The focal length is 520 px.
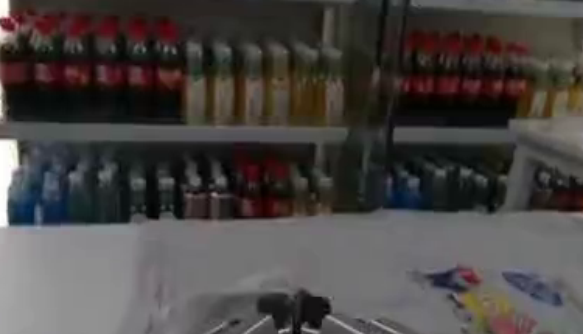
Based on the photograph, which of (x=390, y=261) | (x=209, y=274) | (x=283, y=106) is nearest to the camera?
(x=209, y=274)

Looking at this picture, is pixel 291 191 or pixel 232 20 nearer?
pixel 291 191

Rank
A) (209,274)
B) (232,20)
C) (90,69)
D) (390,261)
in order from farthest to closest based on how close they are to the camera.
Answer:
(232,20), (90,69), (390,261), (209,274)

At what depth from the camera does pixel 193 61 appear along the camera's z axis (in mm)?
1257

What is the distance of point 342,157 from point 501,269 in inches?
36.41

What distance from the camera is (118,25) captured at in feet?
4.348

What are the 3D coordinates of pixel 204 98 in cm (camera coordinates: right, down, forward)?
(-22.1, -17.2, 128.7)

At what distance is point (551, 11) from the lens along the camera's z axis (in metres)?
1.478

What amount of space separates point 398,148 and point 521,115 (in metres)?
0.363

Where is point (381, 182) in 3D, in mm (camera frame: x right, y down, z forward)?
(230, 41, 1343)

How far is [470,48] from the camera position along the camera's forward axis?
4.891 ft

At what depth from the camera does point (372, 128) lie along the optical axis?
50.85 inches

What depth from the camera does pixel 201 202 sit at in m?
1.339

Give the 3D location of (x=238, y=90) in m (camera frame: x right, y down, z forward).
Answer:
(-0.137, -0.194, 1.312)

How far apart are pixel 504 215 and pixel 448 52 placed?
0.872 m

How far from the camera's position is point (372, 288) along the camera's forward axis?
0.465 meters

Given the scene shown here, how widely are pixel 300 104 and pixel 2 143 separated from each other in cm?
105.1

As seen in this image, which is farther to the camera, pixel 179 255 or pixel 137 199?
pixel 137 199

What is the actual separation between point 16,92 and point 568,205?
5.209 ft

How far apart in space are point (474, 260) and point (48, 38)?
1.061 m

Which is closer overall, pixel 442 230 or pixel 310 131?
pixel 442 230

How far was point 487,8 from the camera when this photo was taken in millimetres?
1400

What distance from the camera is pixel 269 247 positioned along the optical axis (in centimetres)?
52.5
